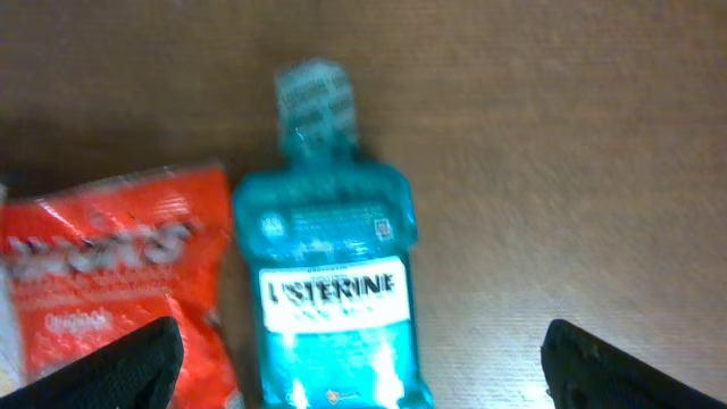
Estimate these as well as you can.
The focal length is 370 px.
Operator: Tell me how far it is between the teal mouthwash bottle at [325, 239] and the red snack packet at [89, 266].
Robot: 0.100 meters
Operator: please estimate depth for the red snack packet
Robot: 0.150 meters
